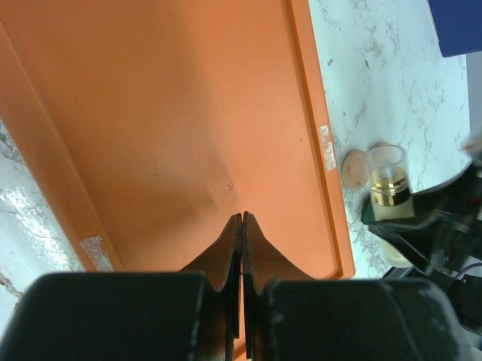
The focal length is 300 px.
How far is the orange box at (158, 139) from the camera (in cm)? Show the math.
Actual size ~ 16.8 cm
Edges: (13, 139), (331, 139)
Size in pixels = 331 - 13 = 318 px
Distance from the camera = focal length * actual size / size in pixels = 300 * 16.8 / 318 = 15.8 cm
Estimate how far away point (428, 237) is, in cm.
29.6
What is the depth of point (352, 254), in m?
0.228
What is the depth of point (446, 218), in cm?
26.1
